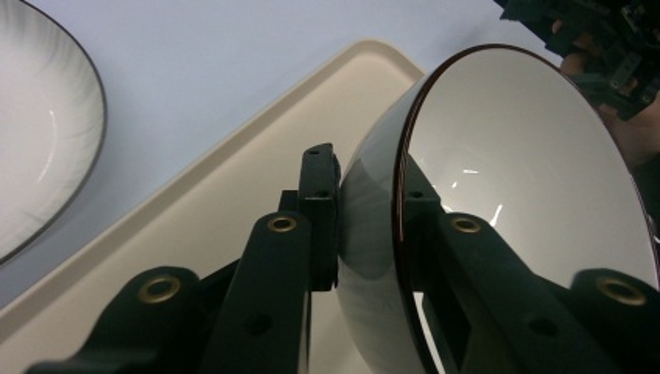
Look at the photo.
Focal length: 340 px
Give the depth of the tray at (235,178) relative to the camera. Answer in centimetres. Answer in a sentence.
From the viewpoint of this photo, the tray at (235,178) is 21.1 centimetres away.
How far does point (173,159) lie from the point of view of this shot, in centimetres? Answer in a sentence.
The z-distance from the camera to point (173,159) is 20.5 centimetres.
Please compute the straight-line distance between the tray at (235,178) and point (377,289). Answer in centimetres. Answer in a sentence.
The estimated distance from point (377,289) to the tray at (235,178) is 15.2 centimetres.
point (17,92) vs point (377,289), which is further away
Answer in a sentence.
Between point (17,92) and point (377,289), the object deeper in the scene is point (17,92).
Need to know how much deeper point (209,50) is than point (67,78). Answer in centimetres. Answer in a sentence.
The front-to-back separation from point (67,78) back to point (209,50) is 6.2 centimetres.
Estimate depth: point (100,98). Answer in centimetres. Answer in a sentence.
Point (100,98) sits 17.4 centimetres from the camera.
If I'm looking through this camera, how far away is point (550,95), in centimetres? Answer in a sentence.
The camera's distance to point (550,95) comes out to 13.6 centimetres.
